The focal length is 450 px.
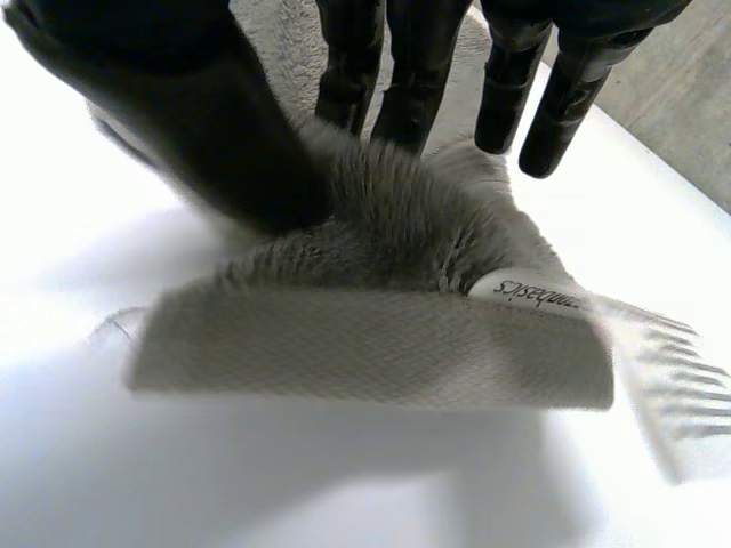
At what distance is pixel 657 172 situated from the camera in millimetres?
515

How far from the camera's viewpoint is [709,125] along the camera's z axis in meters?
0.535

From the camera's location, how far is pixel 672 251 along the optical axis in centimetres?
41.0

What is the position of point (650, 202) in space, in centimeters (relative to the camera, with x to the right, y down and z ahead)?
(29.5, -6.9, 45.6)

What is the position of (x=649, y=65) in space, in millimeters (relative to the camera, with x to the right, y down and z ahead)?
(370, -264, 573)

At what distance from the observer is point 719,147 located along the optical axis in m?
0.531

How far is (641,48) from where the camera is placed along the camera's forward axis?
1.897 ft

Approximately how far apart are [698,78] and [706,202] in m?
0.157

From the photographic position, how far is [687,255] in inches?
16.26

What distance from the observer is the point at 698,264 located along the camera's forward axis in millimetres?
410

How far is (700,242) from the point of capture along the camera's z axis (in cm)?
43.7

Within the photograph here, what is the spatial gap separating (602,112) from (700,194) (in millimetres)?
159

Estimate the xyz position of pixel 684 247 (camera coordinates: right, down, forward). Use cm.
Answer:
(30.5, -2.2, 42.1)

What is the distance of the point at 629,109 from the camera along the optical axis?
59.6 cm
